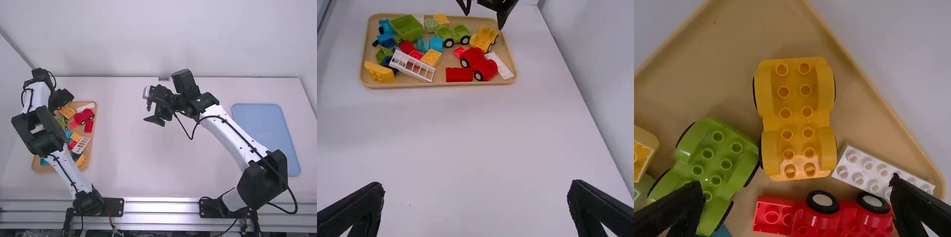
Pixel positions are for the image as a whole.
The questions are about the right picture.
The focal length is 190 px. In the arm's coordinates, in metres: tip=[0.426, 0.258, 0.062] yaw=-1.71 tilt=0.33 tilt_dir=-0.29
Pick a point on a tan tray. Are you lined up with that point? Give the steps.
Tan tray: pixel (733, 37)
Going straight down, the gripper lands at: (793, 155)
Error right in the picture: about -0.046 m
Error up in the picture: about 0.092 m
Picture right, in the arm's axes = (cos(yaw), sin(yaw)) = (cos(-1.71), sin(-1.71)) = (-0.139, -0.990)
Picture up, in the arm's axes = (-sin(yaw), cos(yaw)) = (0.990, -0.139)
Move = error right * picture right + error up * picture up = -0.046 * (-0.139, -0.990) + 0.092 * (0.990, -0.139) = (0.097, 0.033) m
New position = tip + move = (0.426, 0.258) + (0.097, 0.033) = (0.523, 0.291) m
Distance to move = sqrt(0.097^2 + 0.033^2) = 0.102 m
Lined up (within 0.02 m)? 0.102 >= 0.02, so no
